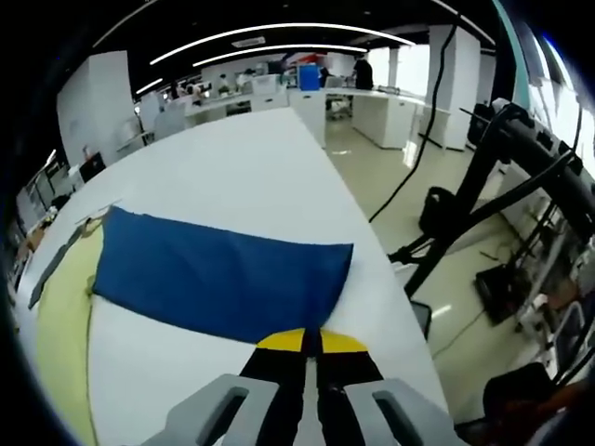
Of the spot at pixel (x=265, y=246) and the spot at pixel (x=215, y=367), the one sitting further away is the spot at pixel (x=265, y=246).
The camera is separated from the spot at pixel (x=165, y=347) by 11.6 centimetres.
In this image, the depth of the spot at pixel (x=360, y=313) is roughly 14.1 centimetres.
